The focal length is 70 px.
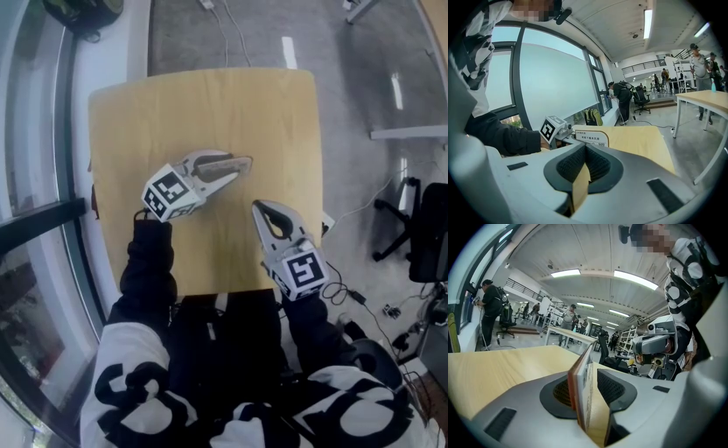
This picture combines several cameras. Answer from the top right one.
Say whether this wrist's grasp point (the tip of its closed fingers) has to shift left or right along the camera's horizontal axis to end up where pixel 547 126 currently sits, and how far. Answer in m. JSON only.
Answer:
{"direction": "left", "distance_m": 0.116}

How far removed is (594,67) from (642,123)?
84.31 inches

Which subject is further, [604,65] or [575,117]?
[604,65]

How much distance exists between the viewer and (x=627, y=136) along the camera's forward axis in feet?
0.912

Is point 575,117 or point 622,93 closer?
point 575,117

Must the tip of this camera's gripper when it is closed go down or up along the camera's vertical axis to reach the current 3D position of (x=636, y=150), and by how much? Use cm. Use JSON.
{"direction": "down", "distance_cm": 9.1}

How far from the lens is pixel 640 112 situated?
2.032m

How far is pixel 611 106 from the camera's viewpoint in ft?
8.254

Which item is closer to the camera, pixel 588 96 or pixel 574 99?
pixel 574 99

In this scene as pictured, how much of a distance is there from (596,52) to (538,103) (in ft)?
8.506

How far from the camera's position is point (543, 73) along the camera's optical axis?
29.30 inches

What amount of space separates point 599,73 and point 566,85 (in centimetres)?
161.9

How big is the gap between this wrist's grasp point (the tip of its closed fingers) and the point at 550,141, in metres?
0.132

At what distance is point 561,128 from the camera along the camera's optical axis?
0.701 ft

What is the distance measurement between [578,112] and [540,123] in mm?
677

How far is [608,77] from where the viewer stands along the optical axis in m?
2.266

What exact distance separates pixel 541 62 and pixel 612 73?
91.70 inches

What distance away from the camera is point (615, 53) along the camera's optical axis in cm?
234.3

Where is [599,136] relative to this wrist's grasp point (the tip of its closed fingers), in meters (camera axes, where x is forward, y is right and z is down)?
(0.078, 0.045, 0.017)

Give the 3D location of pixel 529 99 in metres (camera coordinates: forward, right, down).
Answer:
(0.606, -0.646, -0.145)

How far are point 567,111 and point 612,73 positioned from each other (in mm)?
2260

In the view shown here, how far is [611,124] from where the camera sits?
4.960 feet

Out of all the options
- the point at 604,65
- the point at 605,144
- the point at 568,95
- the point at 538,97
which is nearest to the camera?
the point at 605,144

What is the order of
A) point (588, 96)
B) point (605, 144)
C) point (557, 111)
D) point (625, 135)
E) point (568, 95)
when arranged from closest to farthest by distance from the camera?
point (605, 144) < point (625, 135) < point (557, 111) < point (568, 95) < point (588, 96)

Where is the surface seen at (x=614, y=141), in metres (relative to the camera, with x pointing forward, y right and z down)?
(0.287, 0.133, 0.138)

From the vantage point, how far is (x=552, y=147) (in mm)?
180

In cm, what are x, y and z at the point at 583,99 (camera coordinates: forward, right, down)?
(135.7, -5.8, -27.4)
